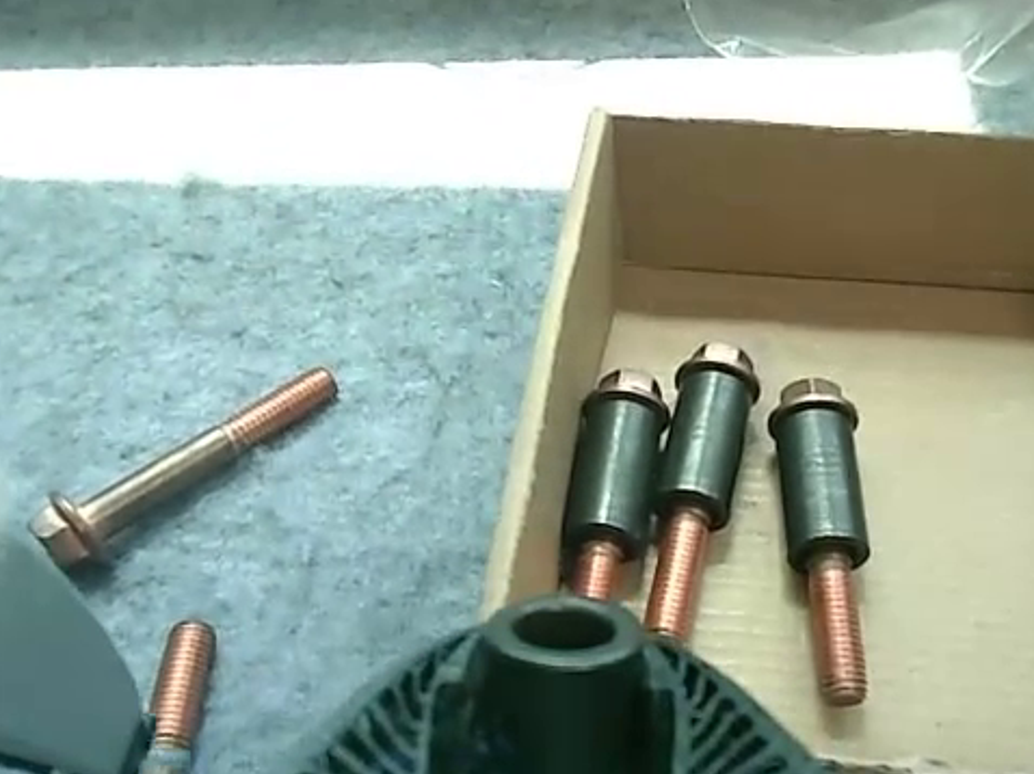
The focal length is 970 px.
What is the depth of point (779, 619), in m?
0.213
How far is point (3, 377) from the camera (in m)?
0.258
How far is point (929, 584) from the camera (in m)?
0.218
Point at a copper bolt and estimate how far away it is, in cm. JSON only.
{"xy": [182, 677], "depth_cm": 20.2}
